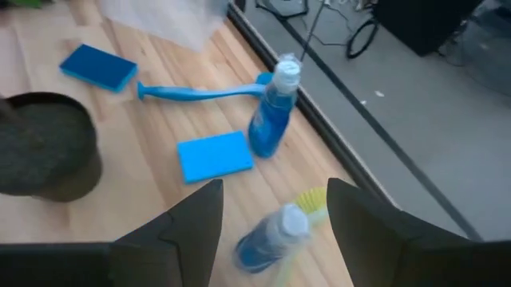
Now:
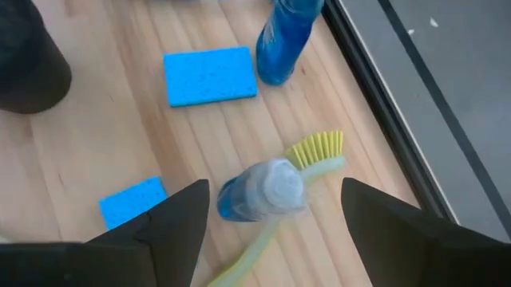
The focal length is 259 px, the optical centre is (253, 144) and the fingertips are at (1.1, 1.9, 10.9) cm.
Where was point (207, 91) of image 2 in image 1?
[215, 167]
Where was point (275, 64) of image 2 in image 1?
[265, 143]
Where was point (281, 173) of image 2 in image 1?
[292, 213]
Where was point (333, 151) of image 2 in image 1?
[319, 204]
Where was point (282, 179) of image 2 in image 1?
[294, 217]
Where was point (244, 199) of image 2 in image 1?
[267, 239]
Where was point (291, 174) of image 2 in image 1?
[299, 213]
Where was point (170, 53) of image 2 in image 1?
[182, 142]
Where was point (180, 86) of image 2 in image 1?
[193, 166]
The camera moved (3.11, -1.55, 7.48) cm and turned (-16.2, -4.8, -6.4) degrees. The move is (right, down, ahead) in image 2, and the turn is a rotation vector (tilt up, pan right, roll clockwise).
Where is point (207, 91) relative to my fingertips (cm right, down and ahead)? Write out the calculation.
In image 1: (215, 167)
Lens distortion: small
Without the rotation = (215, 167) rotated by (16.2, 4.8, 6.4) degrees = (238, 90)
Shift in x = 238 − 207 = 31 px
Pixels from centre = 238 − 253 = -15 px
Depth = (focal length × move right − pixels from centre × move ahead) ÷ shift = (259 × 3.11 − (-15) × 7.48) ÷ 31 = (805.49 − (-112.2)) ÷ 31 = 917.69 ÷ 31 = 29.6 cm
Right of the camera ≈ -5.2 cm
Down from the camera ≈ -6.2 cm
Offset = (right, down, depth) − fingertips = (-5.2, -6.2, 29.6) − (1.1, 1.9, 10.9) = (-6.3, -8.1, 18.7) cm
If I closed now, would that point be between the fingertips? no
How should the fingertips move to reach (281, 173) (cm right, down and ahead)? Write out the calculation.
In image 1: (292, 213)
Lens distortion: small
Without the rotation = (292, 213) rotated by (16.2, 4.8, 6.4) degrees = (309, 144)
Shift in y = 144 − 173 = -29 px
Pixels from centre = 144 − 144 = 0 px
Depth = (focal length × move down − pixels from centre × move ahead) ÷ shift = (259 × (-1.55) − 0 × 7.48) ÷ (-29) = (-401.45 − 0) ÷ (-29) = -401.45 ÷ (-29) = 13.8 cm
Right of the camera = (x − centre x) × depth ÷ focal length = (281 − 253) × 13.8 ÷ 259 = 1.5 cm
Down from the camera = (y − centre y) × depth ÷ focal length = (173 − 144) × 13.8 ÷ 259 = 1.5 cm
Offset = (right, down, depth) − fingertips = (1.5, 1.5, 13.8) − (1.1, 1.9, 10.9) = (0.4, -0.4, 2.9) cm
If I closed now, would that point be between the fingertips? no
